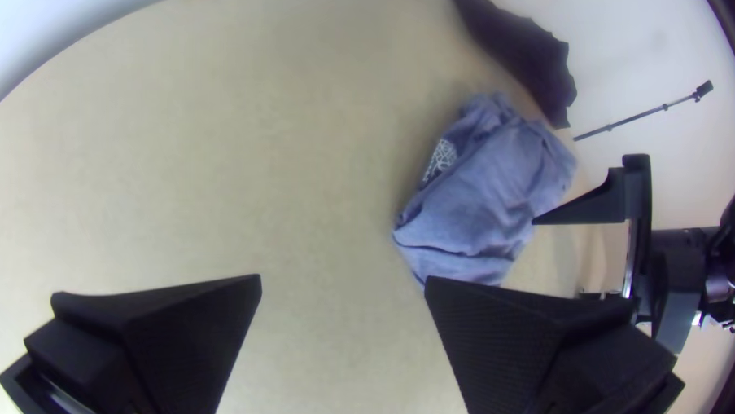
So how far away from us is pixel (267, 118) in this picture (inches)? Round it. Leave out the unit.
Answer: 8
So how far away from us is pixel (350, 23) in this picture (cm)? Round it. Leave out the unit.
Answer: 27
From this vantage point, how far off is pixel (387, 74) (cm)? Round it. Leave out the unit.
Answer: 28
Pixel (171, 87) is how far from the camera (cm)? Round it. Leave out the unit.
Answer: 18
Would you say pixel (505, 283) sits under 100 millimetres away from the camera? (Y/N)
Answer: N
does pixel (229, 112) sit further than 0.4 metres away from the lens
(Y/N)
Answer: N
